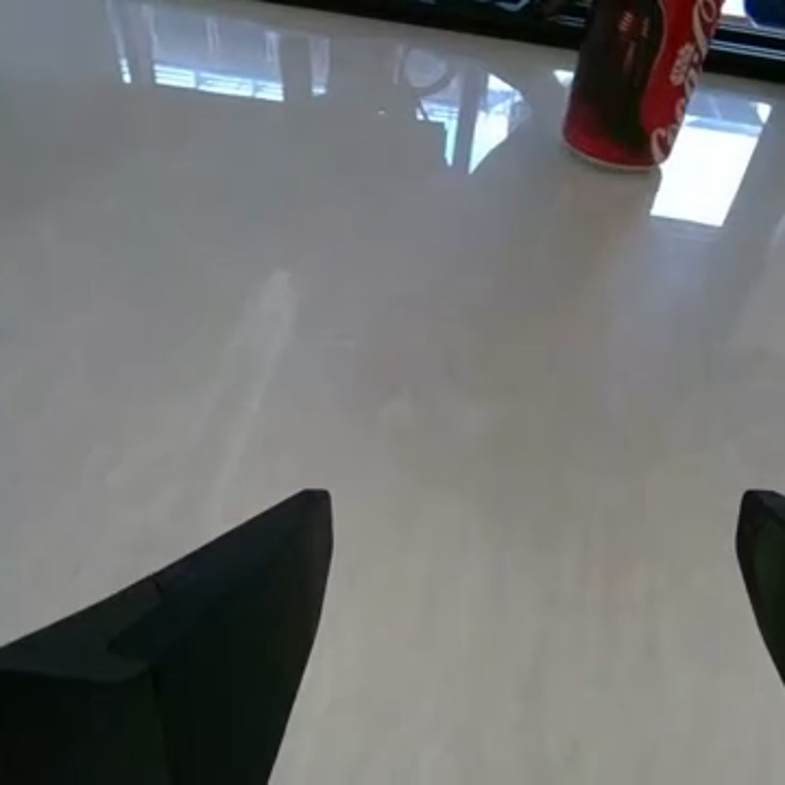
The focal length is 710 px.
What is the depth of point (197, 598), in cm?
7.0
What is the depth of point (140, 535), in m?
0.210
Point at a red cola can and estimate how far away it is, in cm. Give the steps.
Pixel: (646, 44)
Edge pixels: (578, 59), (691, 91)
Size in the image = √((691 - 578)² + (91 - 59)²) = 117 px
Actual size ≈ 6.3 cm
Depth = focal length × actual size / size in the image = 710 × 6.3 / 117 = 38.2 cm
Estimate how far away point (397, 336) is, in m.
0.286
